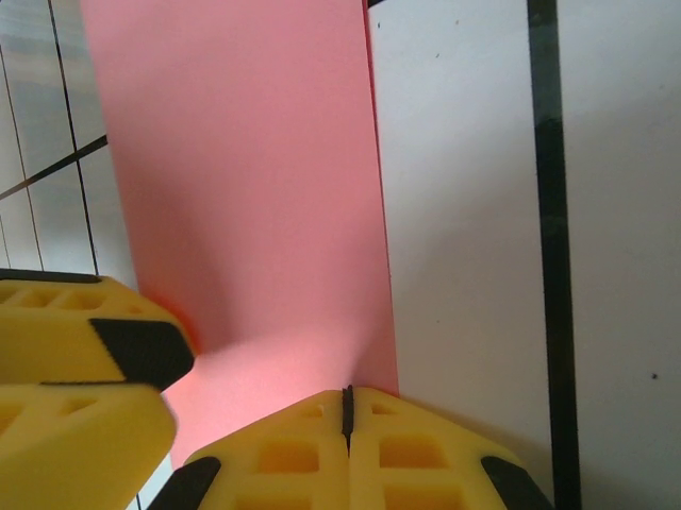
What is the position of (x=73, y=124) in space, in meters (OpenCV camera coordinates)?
(-0.119, -0.060, 0.186)

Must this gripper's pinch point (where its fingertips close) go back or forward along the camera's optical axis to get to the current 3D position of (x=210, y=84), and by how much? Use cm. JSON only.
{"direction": "forward", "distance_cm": 1.9}

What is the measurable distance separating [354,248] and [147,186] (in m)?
0.095

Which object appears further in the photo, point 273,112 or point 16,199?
point 16,199

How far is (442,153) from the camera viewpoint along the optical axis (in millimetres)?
72

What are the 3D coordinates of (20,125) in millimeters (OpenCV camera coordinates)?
(-188, -79, 244)

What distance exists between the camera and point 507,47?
62mm

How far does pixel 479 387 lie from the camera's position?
2.93 inches

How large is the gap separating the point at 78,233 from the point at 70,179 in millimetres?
26

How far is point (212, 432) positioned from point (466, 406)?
3.91 inches

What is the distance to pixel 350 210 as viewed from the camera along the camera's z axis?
0.285 feet

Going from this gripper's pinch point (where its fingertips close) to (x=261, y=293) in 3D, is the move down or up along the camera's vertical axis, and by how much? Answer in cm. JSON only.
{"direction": "up", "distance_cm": 2.5}

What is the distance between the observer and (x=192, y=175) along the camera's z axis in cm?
12.5

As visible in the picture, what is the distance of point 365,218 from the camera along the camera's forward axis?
8.5cm

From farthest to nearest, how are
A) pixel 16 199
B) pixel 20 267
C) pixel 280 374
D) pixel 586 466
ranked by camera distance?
pixel 20 267
pixel 16 199
pixel 280 374
pixel 586 466

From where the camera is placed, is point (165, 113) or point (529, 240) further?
point (165, 113)

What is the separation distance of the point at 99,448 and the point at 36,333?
0.143 ft

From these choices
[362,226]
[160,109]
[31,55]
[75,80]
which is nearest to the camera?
[362,226]

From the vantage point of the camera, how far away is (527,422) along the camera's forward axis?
6.9cm

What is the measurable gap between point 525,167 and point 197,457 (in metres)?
0.067

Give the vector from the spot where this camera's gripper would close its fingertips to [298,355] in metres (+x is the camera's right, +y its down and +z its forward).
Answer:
(-0.013, -0.010, 0.012)

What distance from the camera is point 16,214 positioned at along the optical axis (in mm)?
288

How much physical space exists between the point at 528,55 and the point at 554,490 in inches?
2.69

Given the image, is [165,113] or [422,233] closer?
[422,233]

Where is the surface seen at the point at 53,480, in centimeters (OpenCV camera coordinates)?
(-5.0, 3.8, 7.2)

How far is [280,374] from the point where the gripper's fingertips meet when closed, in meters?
0.026

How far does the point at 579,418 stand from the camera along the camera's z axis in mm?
64
